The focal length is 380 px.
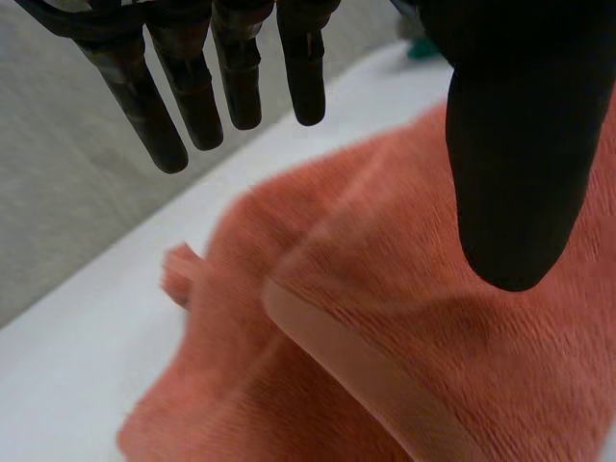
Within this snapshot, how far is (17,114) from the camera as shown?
0.496 metres

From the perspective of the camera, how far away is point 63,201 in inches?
21.28

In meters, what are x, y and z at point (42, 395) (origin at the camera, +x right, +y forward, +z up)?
(-0.219, 0.307, -0.132)

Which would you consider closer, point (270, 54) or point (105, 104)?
point (105, 104)

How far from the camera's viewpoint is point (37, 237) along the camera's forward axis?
526 millimetres

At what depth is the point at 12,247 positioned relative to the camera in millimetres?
511

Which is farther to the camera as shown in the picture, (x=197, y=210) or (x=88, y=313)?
(x=197, y=210)

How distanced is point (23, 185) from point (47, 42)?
196 millimetres

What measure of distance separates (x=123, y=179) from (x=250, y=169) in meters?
0.208

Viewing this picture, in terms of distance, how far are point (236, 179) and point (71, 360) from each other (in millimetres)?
307

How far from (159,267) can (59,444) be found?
0.641 feet

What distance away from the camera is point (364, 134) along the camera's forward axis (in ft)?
1.465

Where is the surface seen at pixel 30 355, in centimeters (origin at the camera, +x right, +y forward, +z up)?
(-28.7, 38.6, -12.5)

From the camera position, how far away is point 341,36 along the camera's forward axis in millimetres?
825

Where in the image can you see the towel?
[384, 307]

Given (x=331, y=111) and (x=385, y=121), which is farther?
(x=331, y=111)

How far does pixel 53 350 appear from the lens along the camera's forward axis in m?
0.369

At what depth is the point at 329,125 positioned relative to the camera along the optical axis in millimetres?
541
